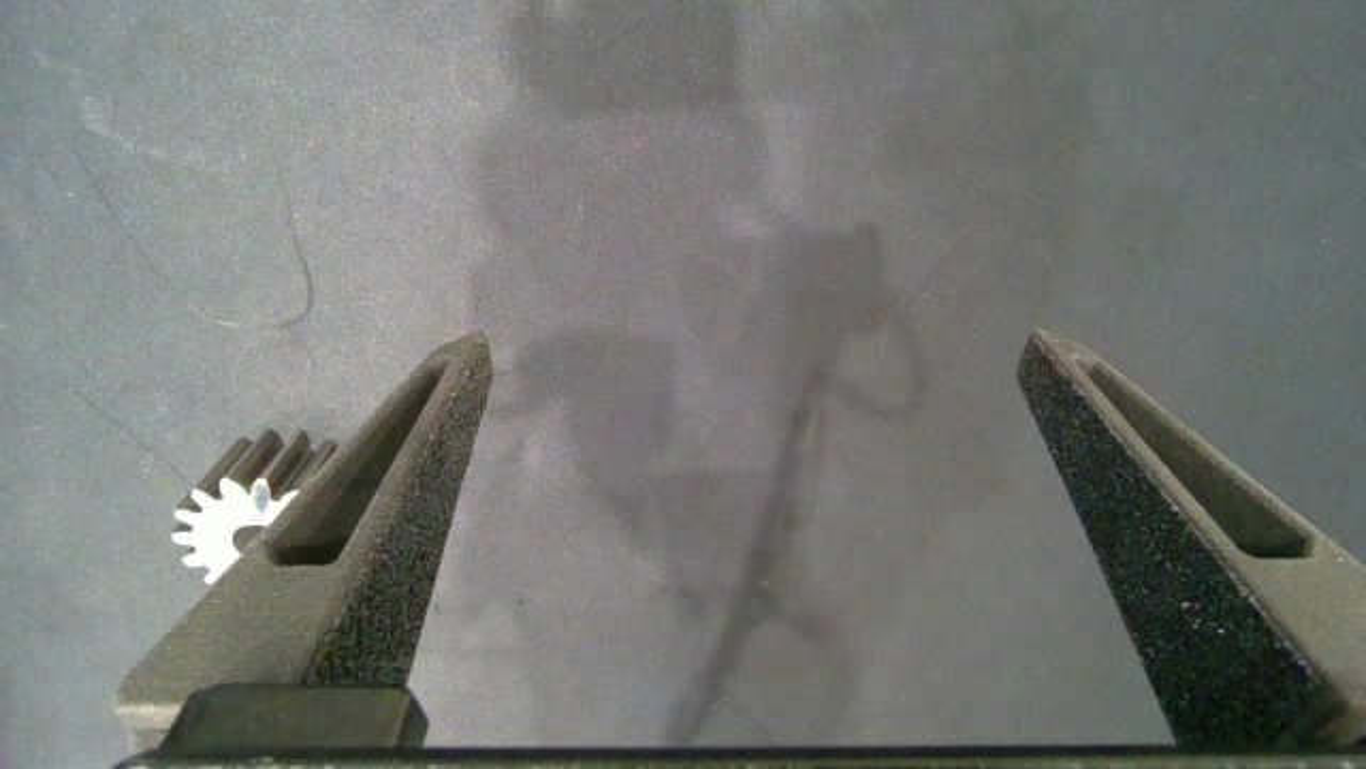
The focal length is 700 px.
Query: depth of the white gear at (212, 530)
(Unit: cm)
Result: 21.7
